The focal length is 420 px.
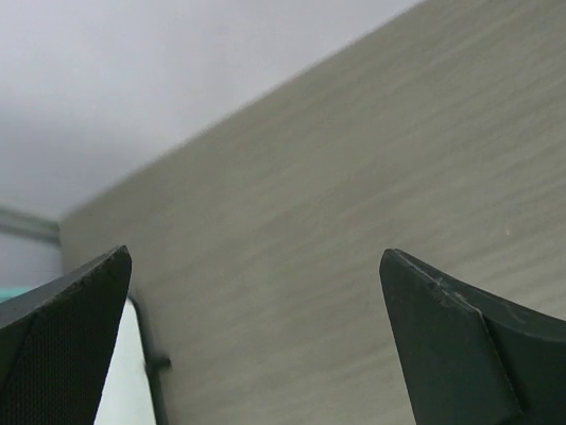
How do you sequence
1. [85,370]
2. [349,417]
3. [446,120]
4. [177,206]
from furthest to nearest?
[177,206] > [446,120] > [349,417] > [85,370]

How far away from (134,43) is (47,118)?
0.429ft

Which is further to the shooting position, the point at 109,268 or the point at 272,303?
the point at 272,303

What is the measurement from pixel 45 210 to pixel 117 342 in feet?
0.802

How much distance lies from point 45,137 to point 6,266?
206 mm

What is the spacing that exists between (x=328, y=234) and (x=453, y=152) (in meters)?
0.145

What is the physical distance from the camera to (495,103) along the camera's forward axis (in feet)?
1.312

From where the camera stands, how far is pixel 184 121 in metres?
0.509

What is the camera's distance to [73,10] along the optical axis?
333mm

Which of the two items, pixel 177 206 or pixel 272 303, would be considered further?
pixel 177 206

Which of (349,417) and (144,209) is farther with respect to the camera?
(144,209)

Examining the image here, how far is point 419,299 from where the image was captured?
11.7cm

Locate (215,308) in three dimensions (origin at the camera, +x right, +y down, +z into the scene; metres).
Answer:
(-0.076, 0.108, 0.467)

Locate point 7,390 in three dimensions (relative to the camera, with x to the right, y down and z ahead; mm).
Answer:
(-52, 33, 76)

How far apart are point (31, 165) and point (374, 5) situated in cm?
43.1

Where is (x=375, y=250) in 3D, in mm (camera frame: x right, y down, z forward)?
(90, 37, 410)

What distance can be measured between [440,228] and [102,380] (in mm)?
336

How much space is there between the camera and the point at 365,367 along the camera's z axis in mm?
386

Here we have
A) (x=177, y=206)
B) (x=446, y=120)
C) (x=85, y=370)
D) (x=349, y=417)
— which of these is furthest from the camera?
(x=177, y=206)

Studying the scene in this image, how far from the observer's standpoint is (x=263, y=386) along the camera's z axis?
16.56 inches

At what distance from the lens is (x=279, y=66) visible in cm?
48.0

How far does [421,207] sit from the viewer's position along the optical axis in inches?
15.84

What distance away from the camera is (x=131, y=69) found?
1.339 feet
